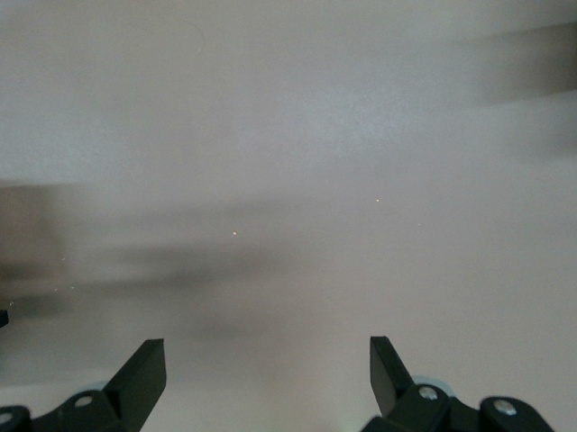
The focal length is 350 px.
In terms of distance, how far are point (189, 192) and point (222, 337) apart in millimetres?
269

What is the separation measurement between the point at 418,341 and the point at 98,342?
588 millimetres

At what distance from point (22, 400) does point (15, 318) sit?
6.80 inches

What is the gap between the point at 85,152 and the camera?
1.913 feet

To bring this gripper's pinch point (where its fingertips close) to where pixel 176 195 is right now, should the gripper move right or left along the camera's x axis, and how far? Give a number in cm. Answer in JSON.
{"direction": "left", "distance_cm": 18.3}

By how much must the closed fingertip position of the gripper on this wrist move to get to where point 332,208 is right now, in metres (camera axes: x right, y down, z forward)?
(0.080, -0.075, 0.421)

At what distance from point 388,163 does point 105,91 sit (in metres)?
0.475

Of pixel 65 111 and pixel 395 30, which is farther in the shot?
pixel 65 111

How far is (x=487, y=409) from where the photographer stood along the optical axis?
10.0 centimetres

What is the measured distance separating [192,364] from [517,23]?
2.572 ft

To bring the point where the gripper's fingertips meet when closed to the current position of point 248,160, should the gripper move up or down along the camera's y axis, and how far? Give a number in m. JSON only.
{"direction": "up", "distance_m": 0.154}

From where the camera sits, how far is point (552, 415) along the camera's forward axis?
0.634 m

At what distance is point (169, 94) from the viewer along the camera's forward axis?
562 millimetres

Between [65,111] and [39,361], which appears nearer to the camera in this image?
[65,111]

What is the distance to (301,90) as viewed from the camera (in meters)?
0.553

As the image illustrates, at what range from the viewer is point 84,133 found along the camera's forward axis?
0.578 meters

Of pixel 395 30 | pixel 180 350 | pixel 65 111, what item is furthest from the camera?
pixel 180 350

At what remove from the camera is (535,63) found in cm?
53.1

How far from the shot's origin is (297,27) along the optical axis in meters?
0.537

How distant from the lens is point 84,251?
61.5 cm

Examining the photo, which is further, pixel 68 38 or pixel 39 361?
pixel 39 361

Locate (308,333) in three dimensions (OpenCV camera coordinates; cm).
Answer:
(3.2, 20.9, 62.6)

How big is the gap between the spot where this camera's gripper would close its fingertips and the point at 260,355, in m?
0.514

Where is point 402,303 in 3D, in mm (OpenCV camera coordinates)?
(195, 151, 608)

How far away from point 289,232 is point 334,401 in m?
0.335

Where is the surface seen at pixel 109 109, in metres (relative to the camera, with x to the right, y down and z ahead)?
(-0.298, -0.178, 0.569)

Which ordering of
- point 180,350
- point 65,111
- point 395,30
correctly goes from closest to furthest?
point 395,30 < point 65,111 < point 180,350
